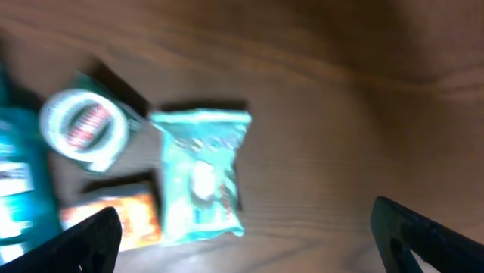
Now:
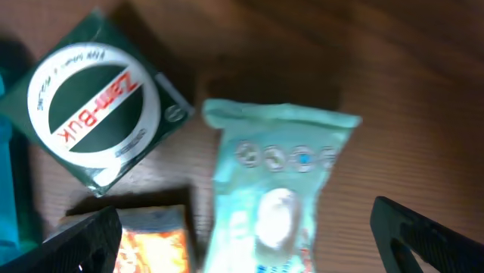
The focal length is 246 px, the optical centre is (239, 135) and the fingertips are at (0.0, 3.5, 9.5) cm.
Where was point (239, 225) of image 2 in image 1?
[179, 187]
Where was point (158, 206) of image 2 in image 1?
[133, 183]
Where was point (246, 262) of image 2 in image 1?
[187, 209]
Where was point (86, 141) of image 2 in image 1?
[84, 147]
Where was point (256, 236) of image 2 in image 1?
[192, 193]
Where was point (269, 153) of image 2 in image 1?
[193, 142]
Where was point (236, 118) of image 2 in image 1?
[171, 123]
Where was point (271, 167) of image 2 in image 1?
[195, 151]
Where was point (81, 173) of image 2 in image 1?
[84, 165]
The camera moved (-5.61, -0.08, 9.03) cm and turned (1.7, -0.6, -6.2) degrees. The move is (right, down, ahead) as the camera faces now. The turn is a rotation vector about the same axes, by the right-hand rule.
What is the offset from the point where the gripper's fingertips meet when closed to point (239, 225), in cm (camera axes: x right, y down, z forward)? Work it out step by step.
Same point in image 1: (179, 187)
Lens distortion: small
Without the rotation = (179, 187) rotated by (-1.7, 0.6, 6.2) degrees = (176, 188)
Parallax in x = 176 - 239 = -63 px
Pixels from centre = 176 - 239 = -63 px
Depth = (focal length * move right - pixels from centre * move ahead) / parallax = (246 * (-5.61) - (-63) * 9.03) / (-63) = (-1380.06 - (-568.89)) / (-63) = -811.17 / (-63) = 12.9 cm
Right of the camera = (x - centre x) * depth / focal length = (239 - 239) * 12.9 / 246 = 0.0 cm
Down from the camera = (y - centre y) * depth / focal length = (225 - 135) * 12.9 / 246 = 4.7 cm
Offset = (right, down, depth) - fingertips = (0.0, 4.7, 12.9) - (0.0, 3.5, 9.5) = (0.0, 1.2, 3.4) cm
If I closed now, would that point be between the fingertips? no
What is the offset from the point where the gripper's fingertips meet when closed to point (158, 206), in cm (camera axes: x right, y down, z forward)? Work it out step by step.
Same point in image 1: (133, 183)
Lens distortion: small
Without the rotation = (133, 183) rotated by (-1.7, 0.6, 6.2) degrees = (131, 179)
Parallax in x = 131 - 158 = -27 px
Pixels from centre = 131 - 239 = -108 px
Depth = (focal length * move right - pixels from centre * move ahead) / parallax = (246 * (-5.61) - (-108) * 9.03) / (-27) = (-1380.06 - (-975.24)) / (-27) = -404.82 / (-27) = 15.0 cm
Right of the camera = (x - centre x) * depth / focal length = (158 - 239) * 15.0 / 246 = -4.9 cm
Down from the camera = (y - centre y) * depth / focal length = (206 - 135) * 15.0 / 246 = 4.3 cm
Offset = (right, down, depth) - fingertips = (-4.9, 4.3, 15.0) - (0.0, 3.5, 9.5) = (-4.9, 0.8, 5.5) cm
If I closed now, would that point be between the fingertips? no
